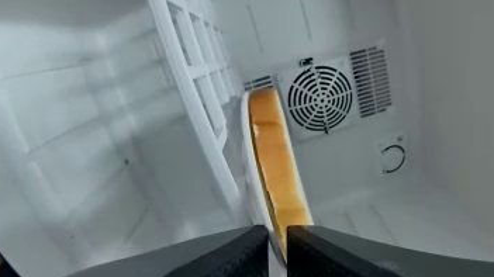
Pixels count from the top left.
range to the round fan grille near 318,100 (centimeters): 24.7
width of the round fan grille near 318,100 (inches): 3.2
